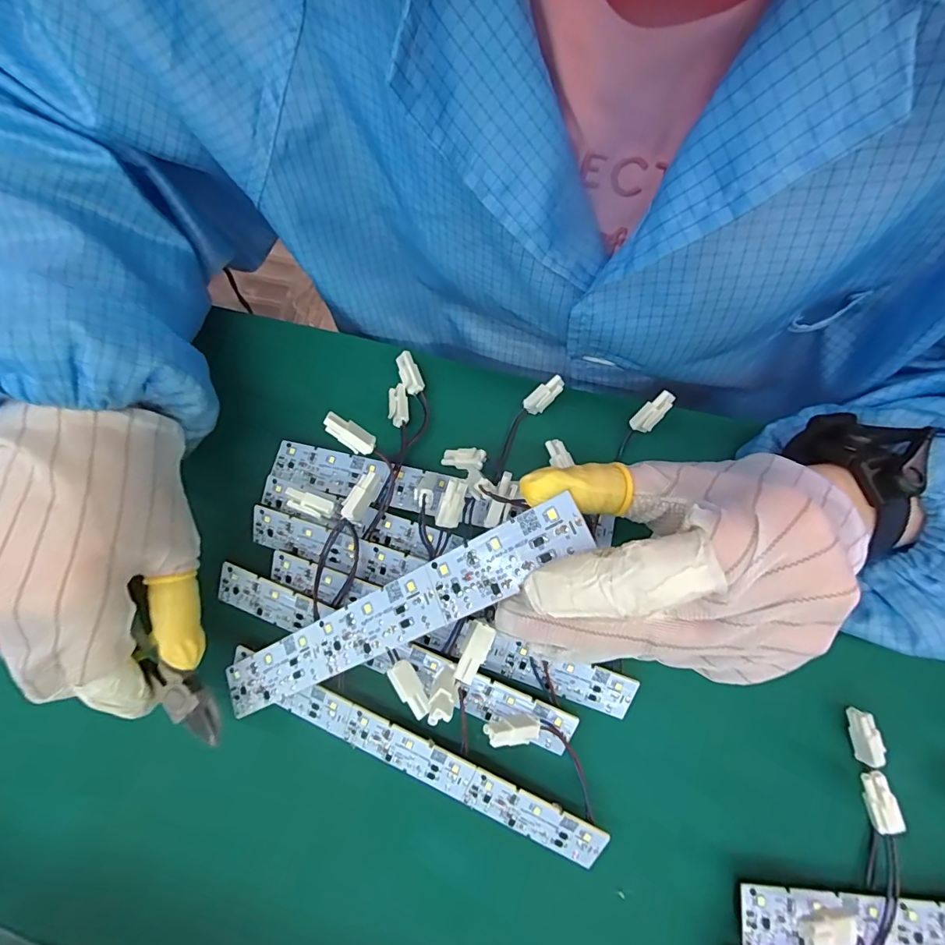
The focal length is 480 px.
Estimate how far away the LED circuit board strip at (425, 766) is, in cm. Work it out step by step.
Opposite edges: (297, 693), (600, 852)
Physical span ~ 16.2 cm
Apparent span = sqrt((600 - 297)**2 + (852 - 693)**2) = 342 px
Distance from the camera = focal length * physical span / apparent span = 480 * 16.2 / 342 = 22.7 cm
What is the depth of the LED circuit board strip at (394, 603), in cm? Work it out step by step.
Opposite edges: (232, 703), (584, 519)
Physical span ~ 16.0 cm
Apparent span = sqrt((584 - 232)**2 + (703 - 519)**2) = 397 px
Distance from the camera = focal length * physical span / apparent span = 480 * 16.0 / 397 = 19.3 cm
